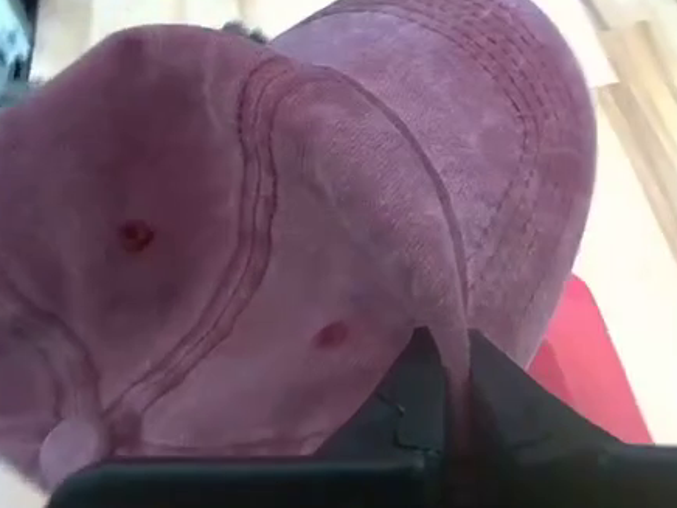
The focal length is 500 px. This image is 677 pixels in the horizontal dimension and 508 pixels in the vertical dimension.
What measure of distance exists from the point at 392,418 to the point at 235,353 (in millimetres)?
69

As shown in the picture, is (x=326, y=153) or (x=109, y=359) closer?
(x=326, y=153)

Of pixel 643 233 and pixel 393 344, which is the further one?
pixel 643 233

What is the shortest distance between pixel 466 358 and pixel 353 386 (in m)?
0.035

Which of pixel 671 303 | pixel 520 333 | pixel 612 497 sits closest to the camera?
pixel 612 497

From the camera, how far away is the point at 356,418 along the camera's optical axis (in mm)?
66

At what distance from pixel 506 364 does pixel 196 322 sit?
7.9cm

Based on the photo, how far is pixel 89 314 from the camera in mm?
137

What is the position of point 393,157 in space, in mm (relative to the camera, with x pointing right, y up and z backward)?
(11, 19, -102)

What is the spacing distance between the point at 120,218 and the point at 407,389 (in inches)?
3.48

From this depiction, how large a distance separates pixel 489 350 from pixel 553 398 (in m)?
0.020

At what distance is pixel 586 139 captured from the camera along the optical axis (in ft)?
0.415

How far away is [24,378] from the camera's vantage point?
140 millimetres

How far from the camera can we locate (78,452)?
0.437 ft

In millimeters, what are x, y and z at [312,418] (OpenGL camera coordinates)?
(-6, -38, -117)

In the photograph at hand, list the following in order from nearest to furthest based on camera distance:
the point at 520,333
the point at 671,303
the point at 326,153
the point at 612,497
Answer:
the point at 612,497
the point at 326,153
the point at 520,333
the point at 671,303

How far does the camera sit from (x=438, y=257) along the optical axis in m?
0.098

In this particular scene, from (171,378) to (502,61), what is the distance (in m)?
0.114

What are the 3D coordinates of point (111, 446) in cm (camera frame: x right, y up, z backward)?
(-5.7, -4.8, -13.1)

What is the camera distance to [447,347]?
9.1cm

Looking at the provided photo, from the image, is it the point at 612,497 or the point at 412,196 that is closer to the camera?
the point at 612,497

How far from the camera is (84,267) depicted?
0.133 meters

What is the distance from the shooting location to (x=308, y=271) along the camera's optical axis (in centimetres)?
11.6
